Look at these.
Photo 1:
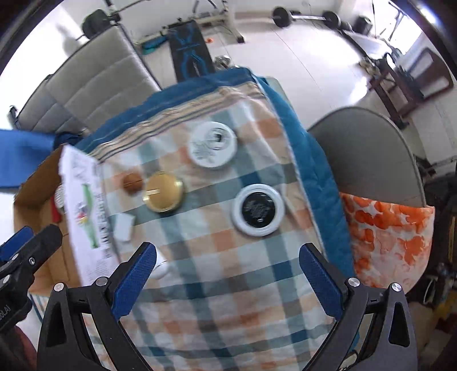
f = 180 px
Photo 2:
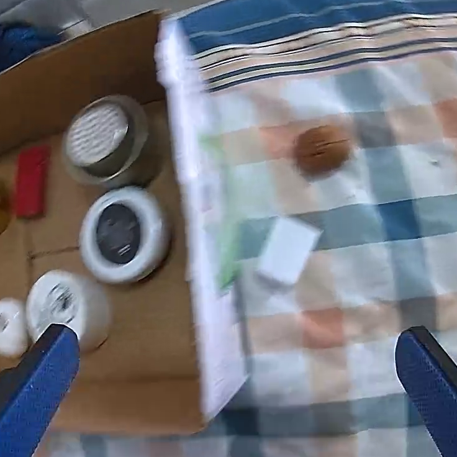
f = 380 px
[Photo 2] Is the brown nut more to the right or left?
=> right
